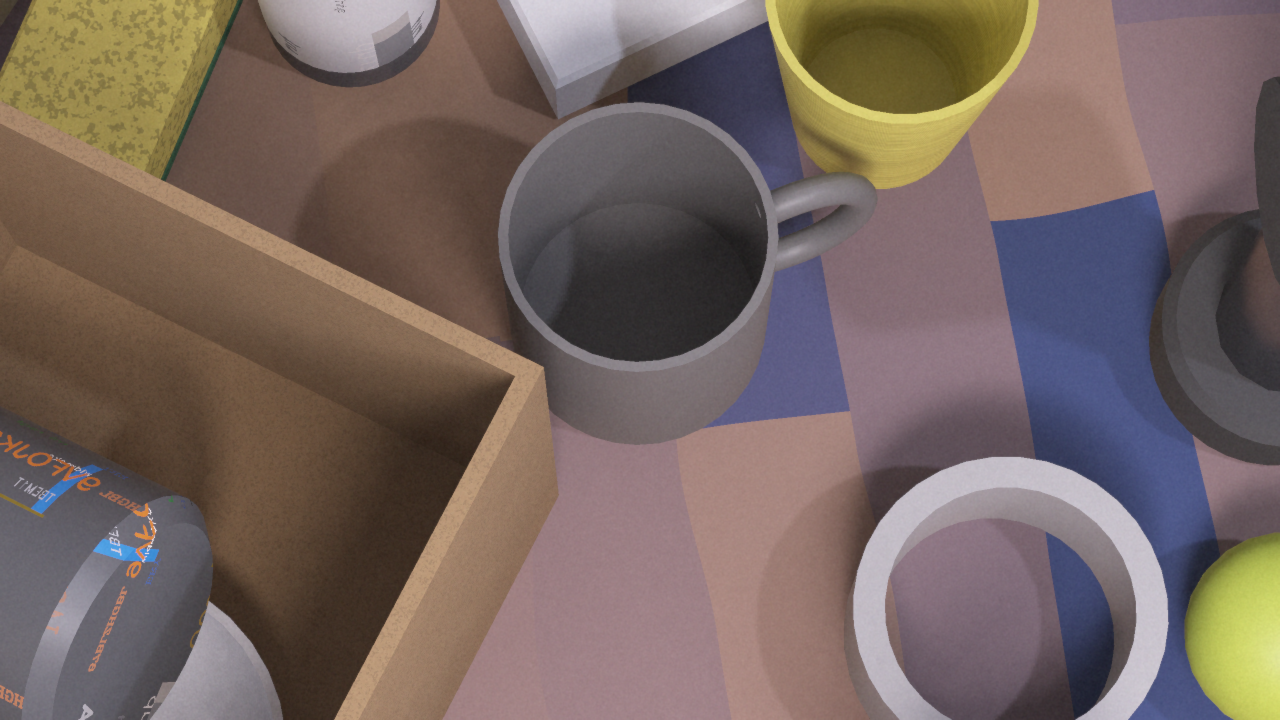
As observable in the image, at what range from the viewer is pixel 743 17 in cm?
107.1

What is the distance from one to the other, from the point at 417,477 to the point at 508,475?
0.135 metres

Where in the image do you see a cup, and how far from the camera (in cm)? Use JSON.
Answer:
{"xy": [893, 77], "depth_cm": 107.9}

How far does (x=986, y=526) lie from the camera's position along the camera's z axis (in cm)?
104.7

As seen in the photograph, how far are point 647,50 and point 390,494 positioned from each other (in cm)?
16.4

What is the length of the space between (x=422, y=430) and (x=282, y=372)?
55mm

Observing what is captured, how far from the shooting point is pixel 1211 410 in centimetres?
102.2

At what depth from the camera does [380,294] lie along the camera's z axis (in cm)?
88.9

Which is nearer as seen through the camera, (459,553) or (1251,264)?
(459,553)

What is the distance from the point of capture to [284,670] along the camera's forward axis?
1033 mm

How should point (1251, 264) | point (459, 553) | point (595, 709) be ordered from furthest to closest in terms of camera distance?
point (595, 709), point (1251, 264), point (459, 553)

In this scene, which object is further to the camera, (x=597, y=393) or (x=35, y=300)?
(x=35, y=300)

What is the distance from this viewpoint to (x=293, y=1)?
101.0 cm

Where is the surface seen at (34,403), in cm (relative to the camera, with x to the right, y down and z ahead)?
(-19.4, 1.4, 105.4)

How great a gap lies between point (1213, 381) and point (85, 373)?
35.8cm

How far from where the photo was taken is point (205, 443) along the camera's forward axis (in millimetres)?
1050

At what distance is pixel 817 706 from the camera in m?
1.033

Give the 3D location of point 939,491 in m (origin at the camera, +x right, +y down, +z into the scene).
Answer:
(0.091, 0.040, 1.001)
